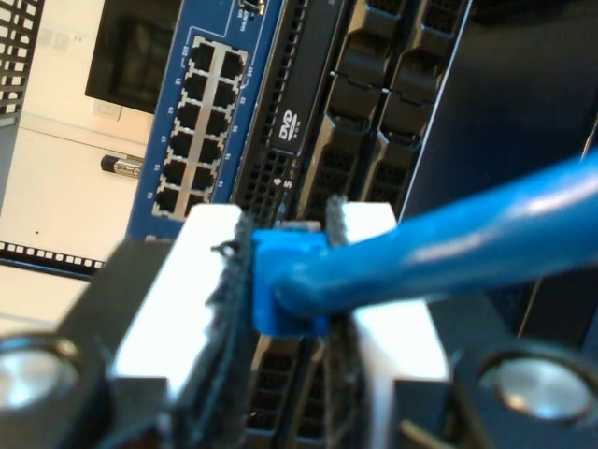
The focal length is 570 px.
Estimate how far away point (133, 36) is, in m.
2.60
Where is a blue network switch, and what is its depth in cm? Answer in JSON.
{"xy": [222, 36], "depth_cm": 26.8}
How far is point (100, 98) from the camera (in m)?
2.66
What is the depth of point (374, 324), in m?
0.07
